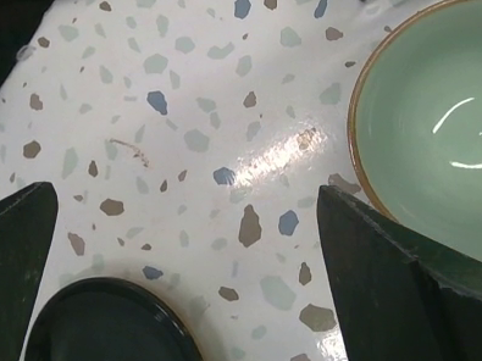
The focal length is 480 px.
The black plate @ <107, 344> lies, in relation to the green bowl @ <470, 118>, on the left side of it in the image.
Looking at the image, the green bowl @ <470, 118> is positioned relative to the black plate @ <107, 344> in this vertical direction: up.
